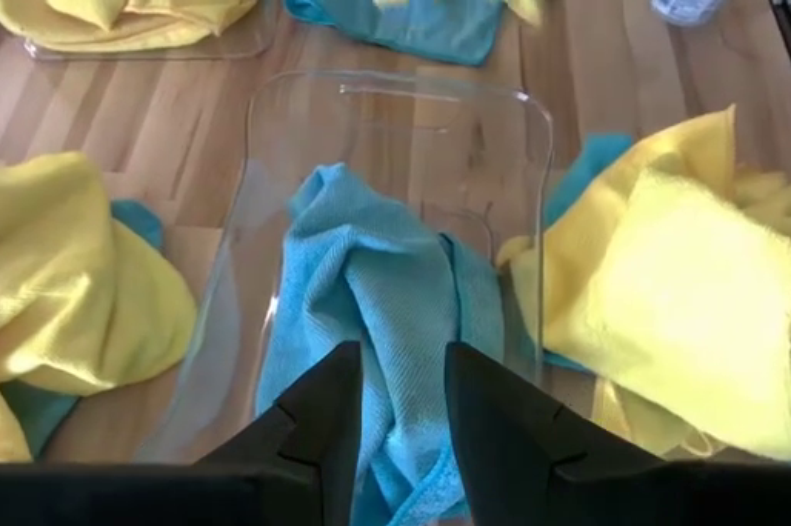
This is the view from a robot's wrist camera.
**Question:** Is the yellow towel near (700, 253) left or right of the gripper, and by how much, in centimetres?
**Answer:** 13.2 cm to the right

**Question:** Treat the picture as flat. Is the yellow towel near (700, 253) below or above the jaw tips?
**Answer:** above

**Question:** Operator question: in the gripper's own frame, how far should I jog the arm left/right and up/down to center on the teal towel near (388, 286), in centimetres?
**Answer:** 0.3 cm to the right and 4.1 cm down

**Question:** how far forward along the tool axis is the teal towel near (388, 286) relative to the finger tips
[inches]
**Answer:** 6.4 in

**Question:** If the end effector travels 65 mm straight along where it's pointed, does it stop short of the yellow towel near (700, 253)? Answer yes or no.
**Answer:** yes

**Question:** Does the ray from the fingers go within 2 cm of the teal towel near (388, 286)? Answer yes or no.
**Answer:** no

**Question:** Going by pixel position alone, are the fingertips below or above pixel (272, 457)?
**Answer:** above

